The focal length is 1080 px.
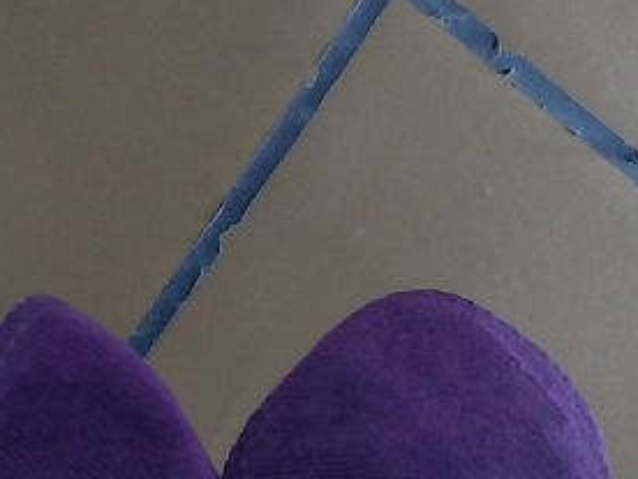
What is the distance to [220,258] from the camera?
0.356 meters

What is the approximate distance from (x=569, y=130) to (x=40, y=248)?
0.196m

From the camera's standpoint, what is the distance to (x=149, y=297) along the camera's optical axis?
35.0 centimetres

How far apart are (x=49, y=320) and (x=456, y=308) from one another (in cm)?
9.1

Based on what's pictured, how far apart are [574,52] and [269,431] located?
0.224 metres

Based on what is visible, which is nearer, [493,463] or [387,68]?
[493,463]

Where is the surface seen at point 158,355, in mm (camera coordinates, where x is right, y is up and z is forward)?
(-53, -38, 359)

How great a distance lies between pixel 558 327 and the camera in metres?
0.429

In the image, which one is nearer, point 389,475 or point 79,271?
point 389,475

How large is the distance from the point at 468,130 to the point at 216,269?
102 millimetres

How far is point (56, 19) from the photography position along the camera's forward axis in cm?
30.7

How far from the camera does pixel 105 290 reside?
34.3cm

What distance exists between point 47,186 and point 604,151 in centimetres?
20.9

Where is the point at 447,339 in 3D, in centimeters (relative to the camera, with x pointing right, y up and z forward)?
(2.8, -2.1, 23.8)

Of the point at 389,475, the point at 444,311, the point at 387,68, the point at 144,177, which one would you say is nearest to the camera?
the point at 389,475

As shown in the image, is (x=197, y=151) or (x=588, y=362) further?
(x=588, y=362)

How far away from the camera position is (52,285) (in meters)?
0.335

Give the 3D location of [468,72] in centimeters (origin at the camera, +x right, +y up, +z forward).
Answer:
(5.2, 5.8, 37.3)

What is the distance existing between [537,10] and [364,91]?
7.2cm

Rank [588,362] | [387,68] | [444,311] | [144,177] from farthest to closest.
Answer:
[588,362], [387,68], [144,177], [444,311]

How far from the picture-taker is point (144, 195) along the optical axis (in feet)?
1.108

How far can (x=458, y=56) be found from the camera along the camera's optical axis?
369 millimetres

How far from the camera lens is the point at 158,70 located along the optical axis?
32.6 centimetres
